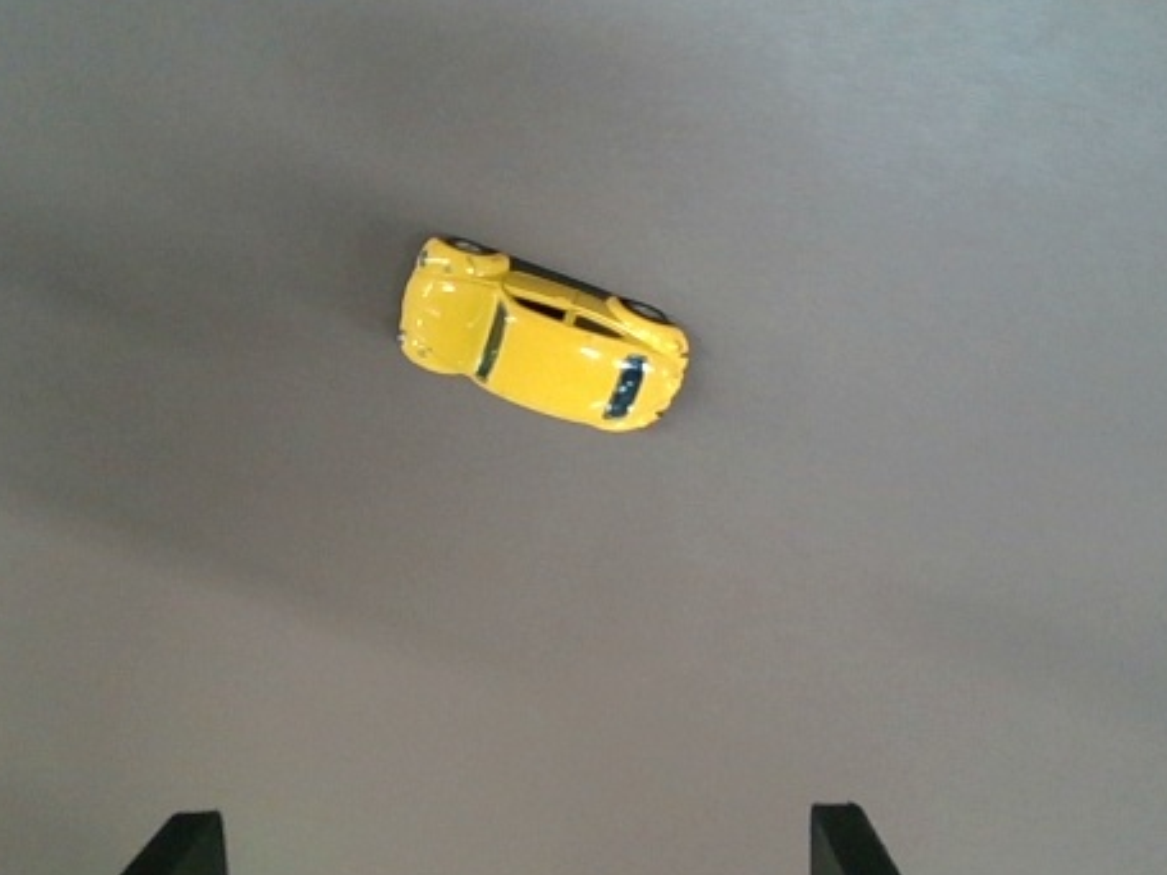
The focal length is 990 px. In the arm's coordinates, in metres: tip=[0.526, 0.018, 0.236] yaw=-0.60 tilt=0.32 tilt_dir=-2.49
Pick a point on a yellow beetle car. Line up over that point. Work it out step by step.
Yellow beetle car: pixel (571, 351)
Going straight down, the gripper lands at: (610, 397)
Offset right in the image: about -0.013 m
Offset up in the image: about 0.017 m
Image right, in the arm's axes = (cos(yaw), sin(yaw)) = (cos(-0.60), sin(-0.60)) = (0.825, -0.565)
Image up, in the arm's axes = (-sin(yaw), cos(yaw)) = (0.565, 0.825)
Move = offset right * image right + offset up * image up = -0.013 * (0.825, -0.565) + 0.017 * (0.565, 0.825) = (-0.001, 0.021) m
Target = tip + move = (0.526, 0.018) + (-0.001, 0.021) = (0.525, 0.039) m
Distance to move = sqrt((-0.001)^2 + 0.021^2) = 0.021 m
Lined up already (within 0.02 m)? 0.021 >= 0.02, so no
